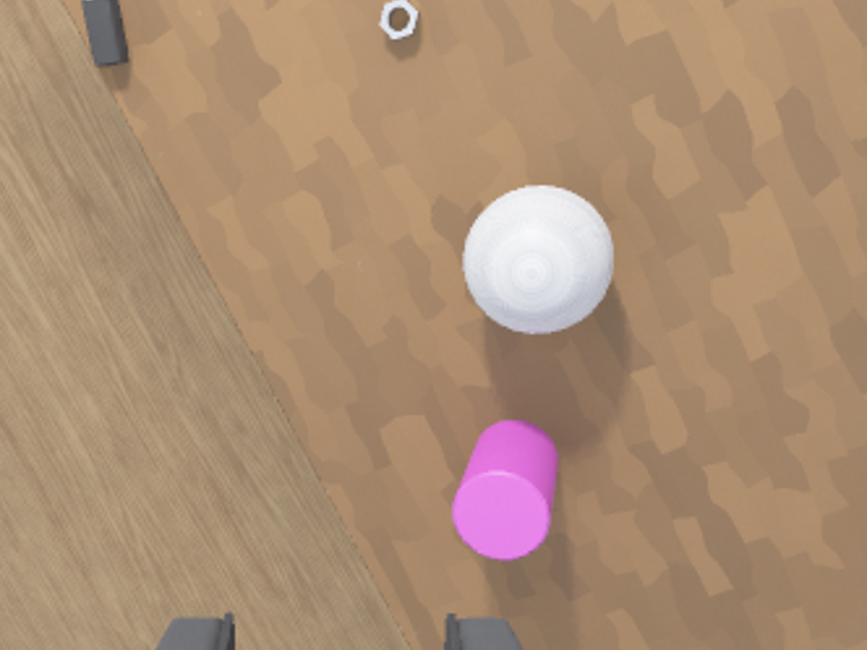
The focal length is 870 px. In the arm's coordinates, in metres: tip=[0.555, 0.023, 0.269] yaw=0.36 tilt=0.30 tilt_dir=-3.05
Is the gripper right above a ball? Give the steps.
Ball: pixel (539, 259)
Spot straight below the gripper: (533, 260)
Offset right in the picture: about 0.002 m
Offset up in the picture: about 0.000 m
Picture right, in the arm's axes = (cos(yaw), sin(yaw)) = (cos(0.36), sin(0.36)) = (0.936, 0.352)
Picture up, in the arm's axes = (-sin(yaw), cos(yaw)) = (-0.352, 0.936)
Move = offset right * picture right + offset up * picture up = 0.002 * (0.936, 0.352) + 0.000 * (-0.352, 0.936) = (0.002, 0.001) m
Target = tip + move = (0.555, 0.023) + (0.002, 0.001) = (0.557, 0.024) m
Distance to move = sqrt(0.002^2 + 0.001^2) = 0.002 m
Lined up (within 0.02 m)? 0.002 < 0.02, so yes
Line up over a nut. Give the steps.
Nut: pixel (387, 19)
Spot straight below the gripper: (533, 260)
Offset right in the picture: about -0.078 m
Offset up in the picture: about 0.099 m
Picture right, in the arm's axes = (cos(yaw), sin(yaw)) = (cos(0.36), sin(0.36)) = (0.936, 0.352)
Picture up, in the arm's axes = (-sin(yaw), cos(yaw)) = (-0.352, 0.936)
Move = offset right * picture right + offset up * picture up = -0.078 * (0.936, 0.352) + 0.099 * (-0.352, 0.936) = (-0.108, 0.065) m
Target = tip + move = (0.555, 0.023) + (-0.108, 0.065) = (0.447, 0.088) m
Distance to move = sqrt((-0.108)^2 + 0.065^2) = 0.126 m
Already lined up (within 0.02 m)? 0.126 >= 0.02, so no
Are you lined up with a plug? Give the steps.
Plug: pixel (103, 19)
Spot straight below the gripper: (533, 260)
Offset right in the picture: about -0.225 m
Offset up in the picture: about 0.101 m
Picture right, in the arm's axes = (cos(yaw), sin(yaw)) = (cos(0.36), sin(0.36)) = (0.936, 0.352)
Picture up, in the arm's axes = (-sin(yaw), cos(yaw)) = (-0.352, 0.936)
Move = offset right * picture right + offset up * picture up = -0.225 * (0.936, 0.352) + 0.101 * (-0.352, 0.936) = (-0.246, 0.015) m
Target = tip + move = (0.555, 0.023) + (-0.246, 0.015) = (0.309, 0.038) m
Distance to move = sqrt((-0.246)^2 + 0.015^2) = 0.246 m
Lined up (within 0.02 m)? 0.246 >= 0.02, so no
